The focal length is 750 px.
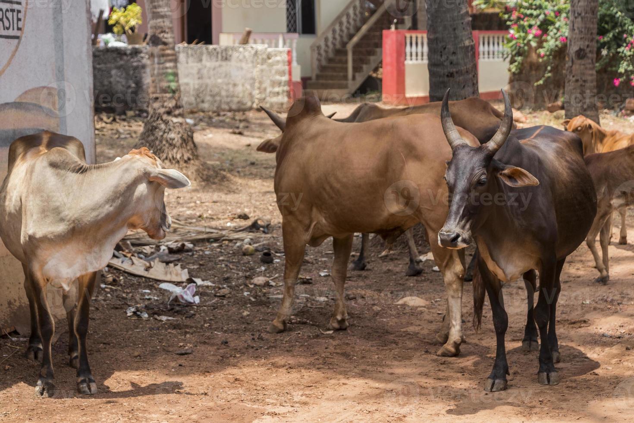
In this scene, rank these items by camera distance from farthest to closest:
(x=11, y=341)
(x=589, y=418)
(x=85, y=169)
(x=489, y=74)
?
(x=489, y=74), (x=11, y=341), (x=85, y=169), (x=589, y=418)

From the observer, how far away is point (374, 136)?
18.9ft

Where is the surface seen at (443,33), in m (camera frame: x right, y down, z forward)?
(1.36, -1.93, 8.16)

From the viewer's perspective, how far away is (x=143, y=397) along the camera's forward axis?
4.83 metres

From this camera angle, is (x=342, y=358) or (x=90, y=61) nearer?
(x=342, y=358)

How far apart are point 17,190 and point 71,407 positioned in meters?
1.49

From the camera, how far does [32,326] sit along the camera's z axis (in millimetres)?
5590

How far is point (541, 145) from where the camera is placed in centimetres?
552

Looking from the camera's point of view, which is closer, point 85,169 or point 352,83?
point 85,169

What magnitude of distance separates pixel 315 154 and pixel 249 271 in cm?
235

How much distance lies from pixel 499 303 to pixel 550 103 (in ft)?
44.2

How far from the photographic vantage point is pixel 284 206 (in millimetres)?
6273

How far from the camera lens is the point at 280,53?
18.2 meters

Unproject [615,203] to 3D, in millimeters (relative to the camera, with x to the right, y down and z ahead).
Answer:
(2993, -84, 7566)

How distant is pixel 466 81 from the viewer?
8.19 m

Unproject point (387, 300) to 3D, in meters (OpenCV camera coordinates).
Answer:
(0.67, 0.84, 7.17)

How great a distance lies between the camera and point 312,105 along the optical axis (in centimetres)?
661

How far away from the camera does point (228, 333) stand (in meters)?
6.30

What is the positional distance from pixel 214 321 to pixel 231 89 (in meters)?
11.9

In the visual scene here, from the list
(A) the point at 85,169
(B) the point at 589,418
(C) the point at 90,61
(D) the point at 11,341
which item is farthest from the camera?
(C) the point at 90,61

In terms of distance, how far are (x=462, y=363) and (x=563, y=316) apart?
1463 mm

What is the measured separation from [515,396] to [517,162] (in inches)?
58.3

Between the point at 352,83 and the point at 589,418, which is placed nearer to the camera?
the point at 589,418
